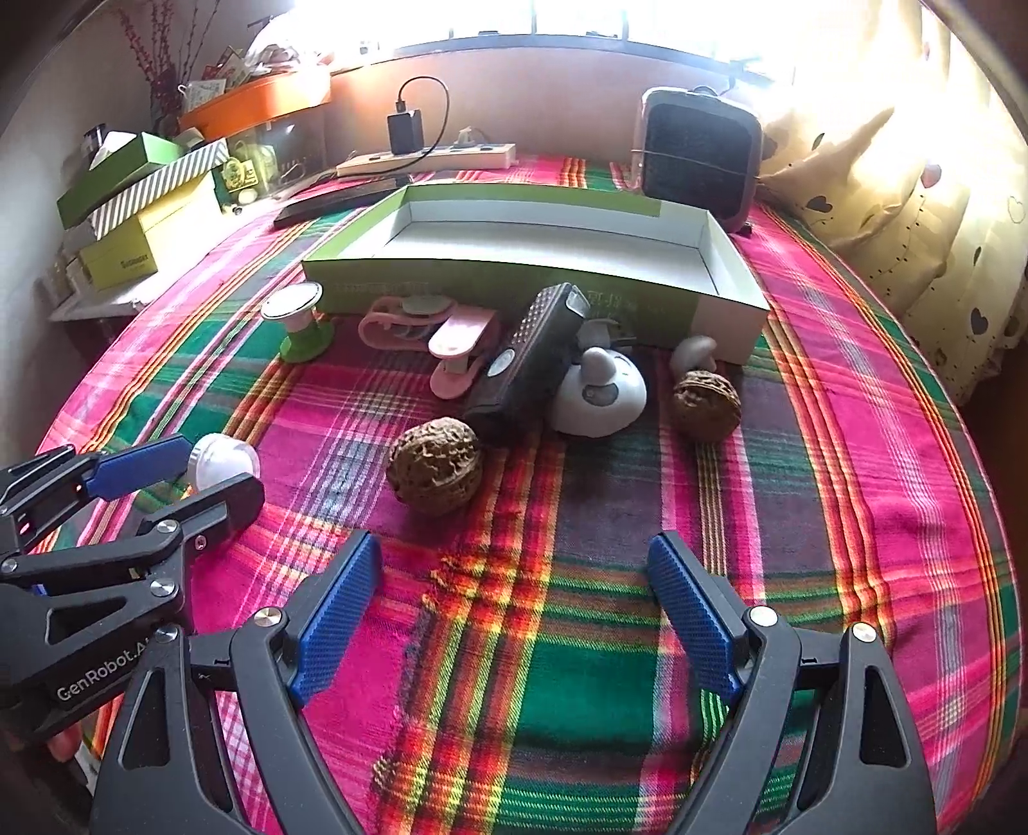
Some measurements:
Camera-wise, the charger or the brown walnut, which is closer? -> The nearer one is the brown walnut.
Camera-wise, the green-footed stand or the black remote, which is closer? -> The nearer one is the black remote.
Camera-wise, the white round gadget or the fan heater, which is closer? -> The nearer one is the white round gadget.
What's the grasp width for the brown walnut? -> My estimate is 30 millimeters.
